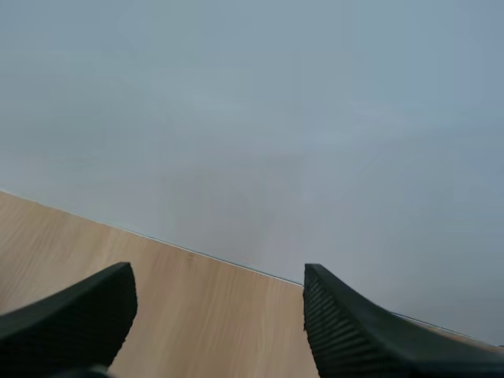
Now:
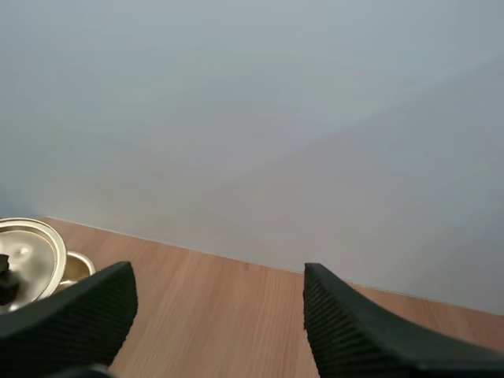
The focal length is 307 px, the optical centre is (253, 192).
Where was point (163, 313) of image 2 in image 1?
hidden
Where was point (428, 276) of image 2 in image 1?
[423, 303]
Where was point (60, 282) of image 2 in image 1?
out of view
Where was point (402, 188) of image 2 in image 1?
[441, 232]
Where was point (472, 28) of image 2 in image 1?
out of view
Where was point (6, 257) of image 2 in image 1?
out of view
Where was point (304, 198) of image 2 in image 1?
[279, 210]
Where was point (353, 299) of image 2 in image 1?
on the gripper
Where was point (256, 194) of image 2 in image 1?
[203, 192]
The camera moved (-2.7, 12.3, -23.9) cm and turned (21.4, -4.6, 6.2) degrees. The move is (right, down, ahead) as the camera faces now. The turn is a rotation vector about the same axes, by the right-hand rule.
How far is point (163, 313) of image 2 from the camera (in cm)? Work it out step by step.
Match in image 1: hidden, so can't triangulate
Depth ≈ 56.6 cm
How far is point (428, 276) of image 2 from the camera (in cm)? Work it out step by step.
Match in image 1: (423, 303)
Lens distortion: small
Corrected for the turn = (423, 303) rotated by (-21.4, 4.6, -6.2) degrees = (527, 445)
Parallax in y = 445 - 276 = 169 px
Pixels from centre = 445 - 192 = 253 px
Depth = (focal length * move down - pixels from centre * move ahead) / parallax = (307 * 12.3 - 253 * (-23.9)) / 169 = (3776.1 - (-6046.7)) / 169 = 9822.8 / 169 = 58.1 cm
